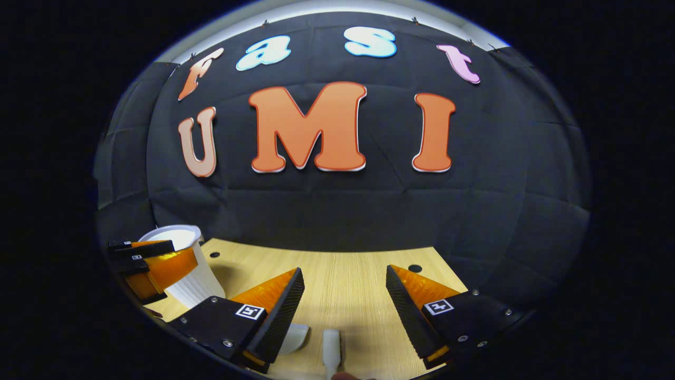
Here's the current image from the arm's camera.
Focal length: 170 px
What depth would a depth sensor at the camera report for the spot at <334, 142>, in m? Answer in a sentence.
Answer:
That's 0.387 m.
Tell me the distance from the camera to the spot at <461, 127>. [m] Answer in a sentence.
Answer:
It's roughly 0.360 m from the lens.
I'd like the distance from the camera to the spot at <398, 257>. [m] Answer in a sentence.
Answer:
Its depth is about 0.504 m.
Please report the distance between the lens and the spot at <433, 294>. [m] Tell me briefly.
Answer:
Around 0.079 m.
Tell me if the spot at <317, 252> is nearer to the camera than 0.25 m. Yes or no?
Answer:
No.
Give me the range from the camera to the spot at <207, 125>. [m] Answer in a sentence.
Answer:
That's 0.358 m.
Compute the depth of the spot at <332, 186> in camera coordinates. [m] Tell me briefly.
Answer:
0.434 m, roughly.
